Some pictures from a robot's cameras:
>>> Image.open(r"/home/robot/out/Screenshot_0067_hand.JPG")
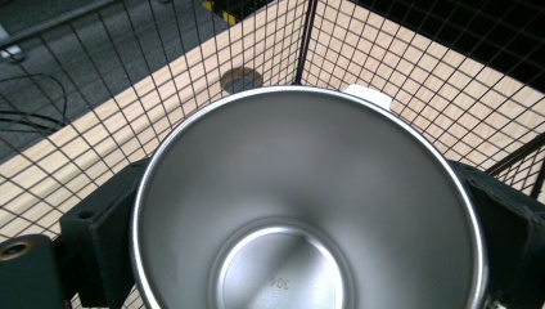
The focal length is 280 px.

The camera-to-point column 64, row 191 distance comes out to 24.4 cm.
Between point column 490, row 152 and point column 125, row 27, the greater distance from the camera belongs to point column 125, row 27.
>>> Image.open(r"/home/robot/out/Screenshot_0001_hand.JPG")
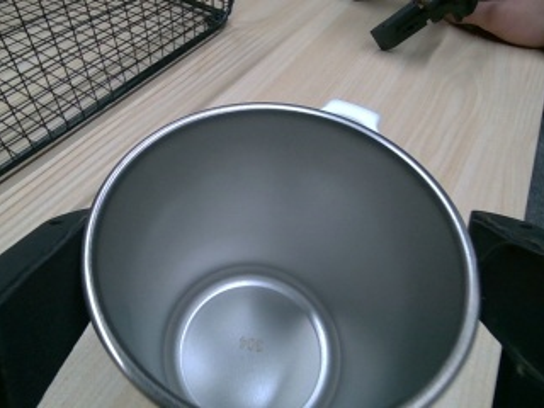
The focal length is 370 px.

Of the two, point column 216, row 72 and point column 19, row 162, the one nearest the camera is point column 19, row 162.
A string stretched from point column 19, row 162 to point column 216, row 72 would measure 15.6 cm.
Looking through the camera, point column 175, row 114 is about 25.5 cm away.
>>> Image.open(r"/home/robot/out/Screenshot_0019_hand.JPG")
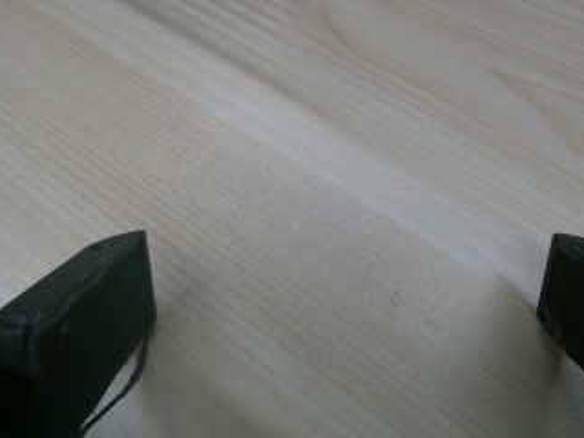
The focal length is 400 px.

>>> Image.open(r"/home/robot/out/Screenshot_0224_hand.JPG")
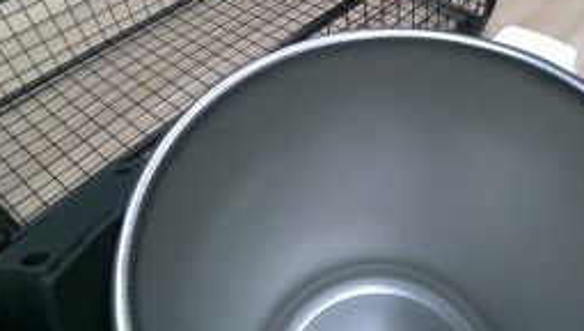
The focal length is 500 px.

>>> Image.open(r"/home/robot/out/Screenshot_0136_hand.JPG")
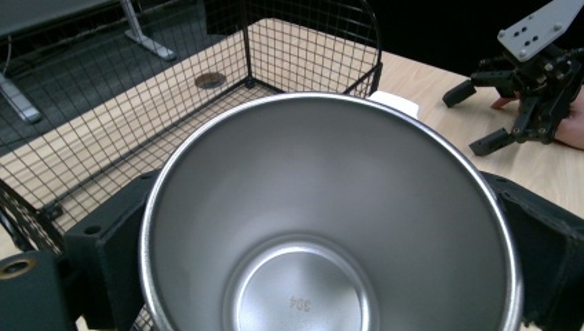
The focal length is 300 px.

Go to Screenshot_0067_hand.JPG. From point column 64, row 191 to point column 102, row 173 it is 3.2 cm.
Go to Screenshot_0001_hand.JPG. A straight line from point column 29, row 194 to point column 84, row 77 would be 11.3 cm long.
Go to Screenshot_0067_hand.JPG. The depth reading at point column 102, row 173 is 25.7 cm.
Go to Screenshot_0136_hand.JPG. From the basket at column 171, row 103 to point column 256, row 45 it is 21.6 cm.
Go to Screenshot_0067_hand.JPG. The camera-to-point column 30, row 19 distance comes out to 140.3 cm.
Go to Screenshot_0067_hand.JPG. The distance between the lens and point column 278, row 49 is 37.3 cm.
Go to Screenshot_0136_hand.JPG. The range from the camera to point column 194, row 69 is 50.1 cm.
